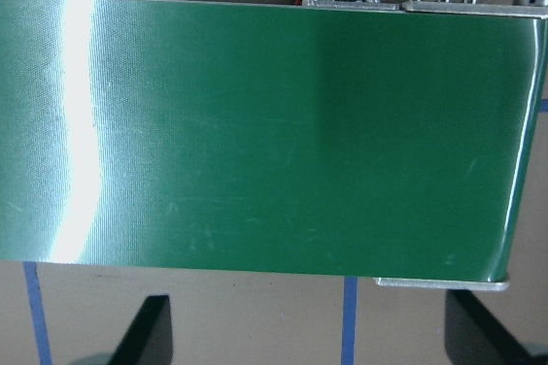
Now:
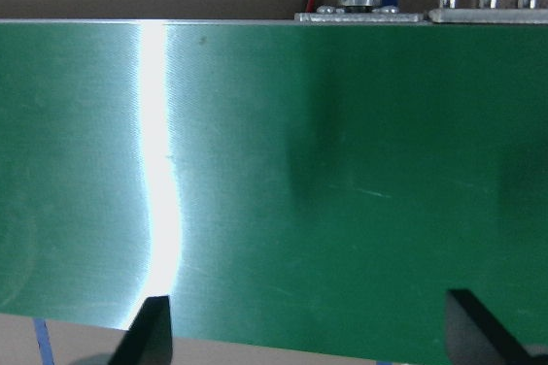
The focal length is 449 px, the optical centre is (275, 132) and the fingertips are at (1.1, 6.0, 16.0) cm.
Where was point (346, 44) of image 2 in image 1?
[343, 25]
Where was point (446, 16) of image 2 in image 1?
[416, 6]
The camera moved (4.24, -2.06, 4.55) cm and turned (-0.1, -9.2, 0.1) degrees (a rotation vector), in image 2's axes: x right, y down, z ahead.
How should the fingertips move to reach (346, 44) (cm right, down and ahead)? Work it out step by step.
Match in image 1: (343, 25)
Lens distortion: small
With the camera's turn undone = (343, 25) rotated by (0.1, 9.2, -0.1) degrees = (419, 20)
Shift in x = 419 − 346 = 73 px
Pixels from centre = 419 − 275 = 144 px
Depth = (focal length × move right − pixels from centre × move ahead) / shift = (449 × 4.24 − 144 × 4.55) / 73 = (1903.76 − 655.2) / 73 = 1248.56 / 73 = 17.1 cm
Right of the camera = (x − centre x) × depth / focal length = (346 − 275) × 17.1 / 449 = 2.7 cm
Down from the camera = (y − centre y) × depth / focal length = (44 − 132) × 17.1 / 449 = -3.4 cm
Offset = (right, down, depth) − fingertips = (2.7, -3.4, 17.1) − (1.1, 6.0, 16.0) = (1.6, -9.4, 1.1) cm
Would closing now pinch that exact spot? no
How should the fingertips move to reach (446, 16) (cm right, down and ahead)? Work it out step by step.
Match in image 1: (416, 6)
Lens distortion: small
With the camera's turn undone = (416, 6) rotated by (0.1, 9.2, -0.1) degrees = (500, -4)
Shift in x = 500 − 446 = 54 px
Pixels from centre = 500 − 275 = 225 px
Depth = (focal length × move right − pixels from centre × move ahead) / shift = (449 × 4.24 − 225 × 4.55) / 54 = (1903.76 − 1023.75) / 54 = 880.01 / 54 = 16.3 cm
Right of the camera = (x − centre x) × depth / focal length = (446 − 275) × 16.3 / 449 = 6.2 cm
Down from the camera = (y − centre y) × depth / focal length = (16 − 132) × 16.3 / 449 = -4.2 cm
Offset = (right, down, depth) − fingertips = (6.2, -4.2, 16.3) − (1.1, 6.0, 16.0) = (5.1, -10.2, 0.3) cm
Would closing now pinch that exact spot? no
